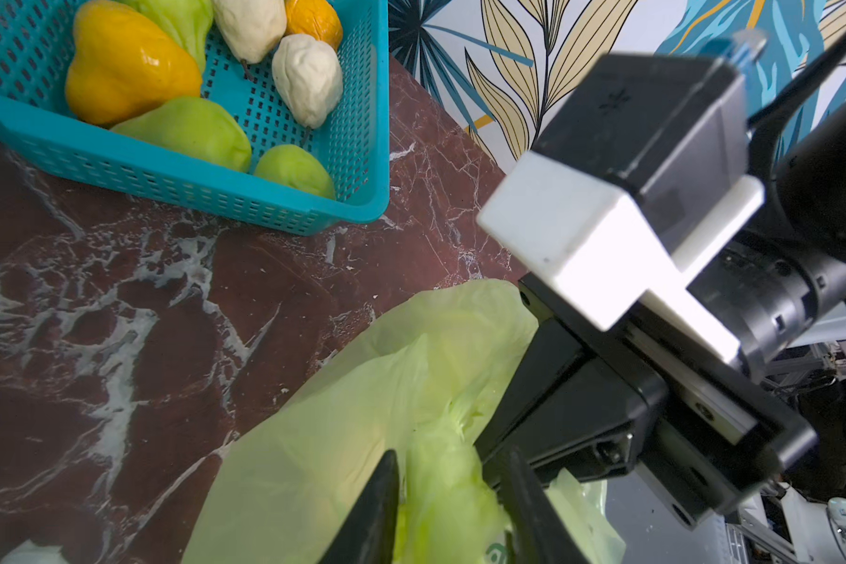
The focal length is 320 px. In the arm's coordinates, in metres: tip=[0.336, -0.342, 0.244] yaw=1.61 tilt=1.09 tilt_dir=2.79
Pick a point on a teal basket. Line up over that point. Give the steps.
Teal basket: pixel (95, 151)
Going straight down, the gripper lands at: (288, 462)
Offset right in the image ≈ -0.148 m
Offset up in the image ≈ 0.137 m
Image right, in the arm's axes = (cos(yaw), sin(yaw)) = (cos(1.61), sin(1.61)) = (-0.039, 0.999)
Image up, in the arm's axes = (-sin(yaw), cos(yaw)) = (-0.999, -0.039)
Move = offset right × image right + offset up × image up = -0.148 × (-0.039, 0.999) + 0.137 × (-0.999, -0.039) = (-0.131, -0.153) m
Goal = tip + move = (0.336, -0.342) + (-0.131, -0.153) = (0.205, -0.495) m
Distance to move = √((-0.131)² + (-0.153)²) = 0.201 m
Lined up before moving (within 0.02 m)? 0.201 ≥ 0.02, so no
